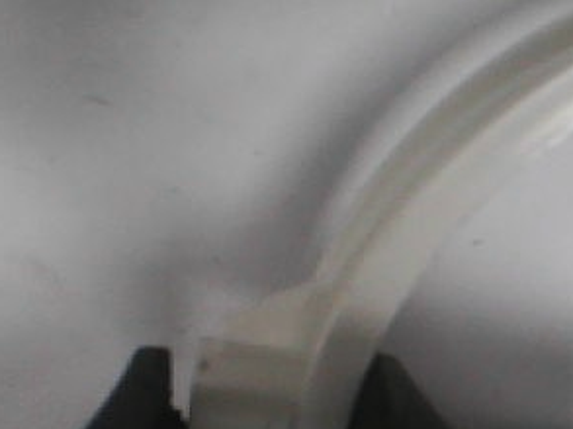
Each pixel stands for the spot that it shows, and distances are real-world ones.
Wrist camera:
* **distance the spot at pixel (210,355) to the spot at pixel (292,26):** 0.044 meters.
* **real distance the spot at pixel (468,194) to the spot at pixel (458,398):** 0.041 meters.
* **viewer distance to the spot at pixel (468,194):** 0.118 meters.
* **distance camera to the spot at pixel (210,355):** 0.121 meters.
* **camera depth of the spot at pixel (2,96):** 0.122 meters.
